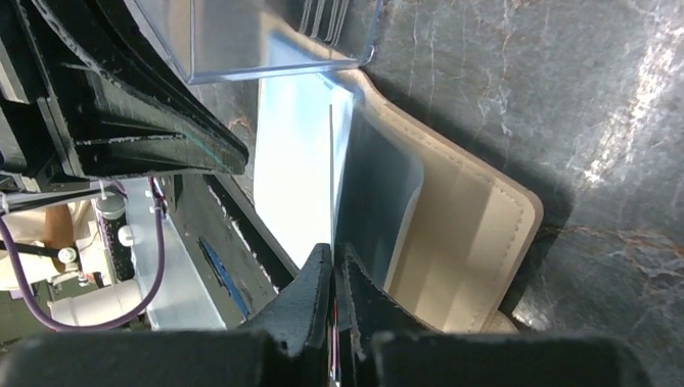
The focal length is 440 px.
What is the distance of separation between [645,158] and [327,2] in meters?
0.12

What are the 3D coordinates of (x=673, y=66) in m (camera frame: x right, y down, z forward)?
(0.062, -0.024, 0.082)

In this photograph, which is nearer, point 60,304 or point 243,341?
point 243,341

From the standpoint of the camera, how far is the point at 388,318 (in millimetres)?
83

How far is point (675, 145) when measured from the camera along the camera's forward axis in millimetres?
84

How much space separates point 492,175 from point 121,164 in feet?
0.62

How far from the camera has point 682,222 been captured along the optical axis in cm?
8.6

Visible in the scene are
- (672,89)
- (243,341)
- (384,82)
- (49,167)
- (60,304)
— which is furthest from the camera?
(60,304)

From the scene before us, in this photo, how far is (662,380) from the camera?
9.4 centimetres

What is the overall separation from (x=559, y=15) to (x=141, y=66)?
0.17 m

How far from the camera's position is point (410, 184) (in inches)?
5.21

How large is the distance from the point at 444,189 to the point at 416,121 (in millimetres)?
24

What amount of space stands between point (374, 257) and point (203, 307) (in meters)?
0.33

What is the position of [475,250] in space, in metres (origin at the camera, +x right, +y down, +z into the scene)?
(0.037, 0.016, 0.121)

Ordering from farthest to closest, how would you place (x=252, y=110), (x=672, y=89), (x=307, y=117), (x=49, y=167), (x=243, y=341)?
(x=252, y=110)
(x=49, y=167)
(x=307, y=117)
(x=672, y=89)
(x=243, y=341)

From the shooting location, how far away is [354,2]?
15.5 centimetres

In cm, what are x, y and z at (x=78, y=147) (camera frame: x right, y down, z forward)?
(-12.4, -2.2, 20.6)

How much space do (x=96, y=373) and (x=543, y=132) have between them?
4.08 inches

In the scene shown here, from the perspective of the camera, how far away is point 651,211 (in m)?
0.09

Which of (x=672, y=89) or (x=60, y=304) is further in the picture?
(x=60, y=304)

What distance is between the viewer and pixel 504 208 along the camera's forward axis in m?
0.11

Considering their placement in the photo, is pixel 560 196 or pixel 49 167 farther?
pixel 49 167

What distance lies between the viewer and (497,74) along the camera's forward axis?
11.4 centimetres
